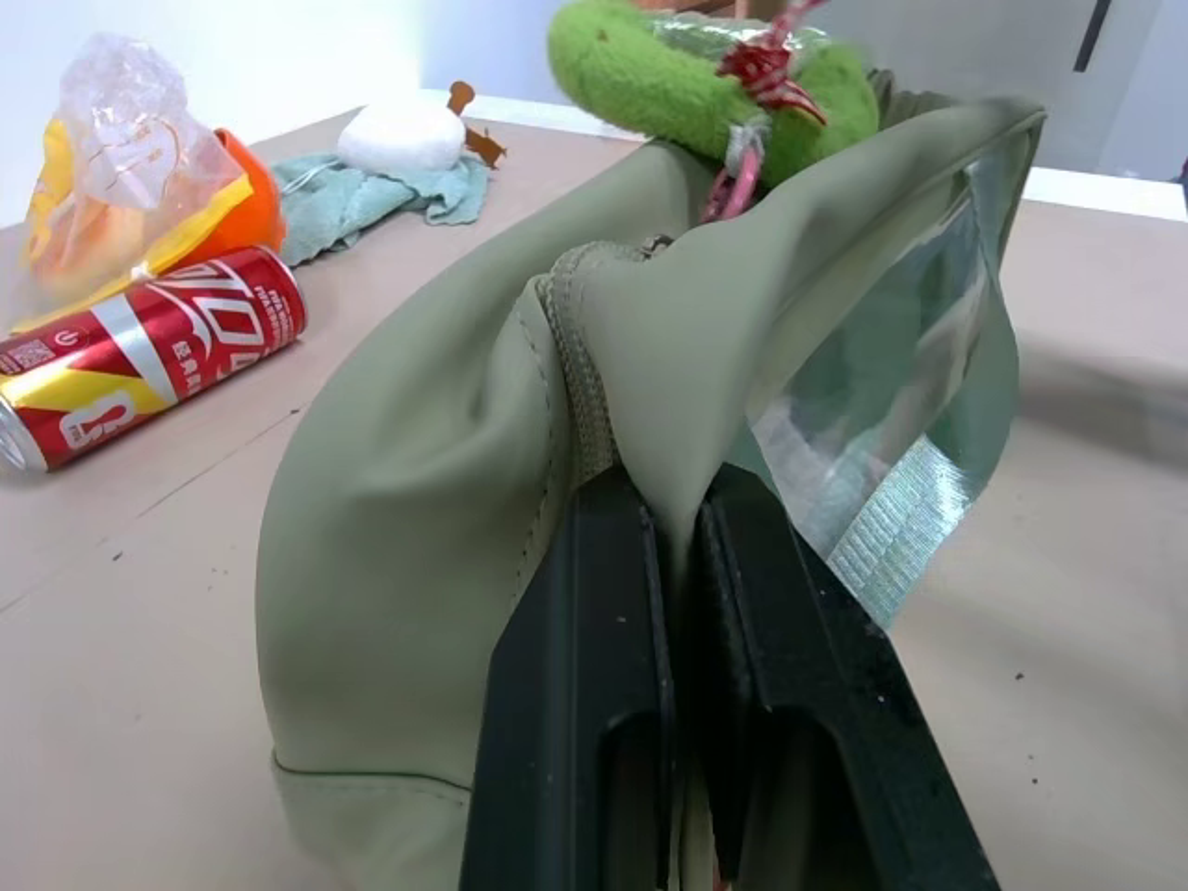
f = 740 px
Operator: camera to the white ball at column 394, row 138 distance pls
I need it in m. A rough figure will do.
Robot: 0.53 m.
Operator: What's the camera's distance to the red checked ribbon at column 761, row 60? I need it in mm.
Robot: 152 mm.
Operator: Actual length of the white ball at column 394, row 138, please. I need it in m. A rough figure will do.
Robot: 0.09 m.
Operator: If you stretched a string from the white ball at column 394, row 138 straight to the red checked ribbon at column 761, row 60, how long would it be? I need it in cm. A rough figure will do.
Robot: 44 cm.
